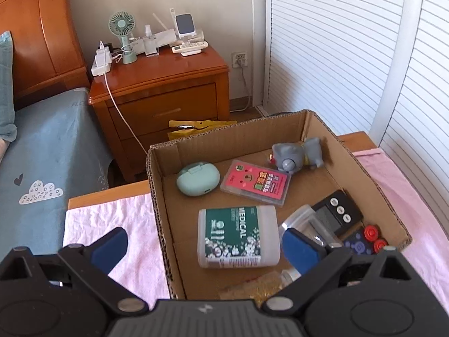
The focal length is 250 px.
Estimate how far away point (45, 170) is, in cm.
56.3
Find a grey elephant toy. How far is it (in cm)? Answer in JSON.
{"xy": [297, 155], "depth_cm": 32.1}
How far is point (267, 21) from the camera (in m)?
1.037
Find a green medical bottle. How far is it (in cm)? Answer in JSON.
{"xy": [236, 236], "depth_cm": 24.7}
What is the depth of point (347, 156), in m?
0.295
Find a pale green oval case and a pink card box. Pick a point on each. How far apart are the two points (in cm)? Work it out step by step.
Pale green oval case: at (198, 178), depth ≈ 33.7 cm
Pink card box: at (255, 182), depth ≈ 33.8 cm
Gap in the image plane ≈ 7.7 cm
Depth gap = 33.8 - 33.7 = 0.1 cm
Straight-line distance = sqrt(gap in the image plane^2 + depth gap^2) = sqrt(7.7^2 + 0.1^2) = 7.7 cm
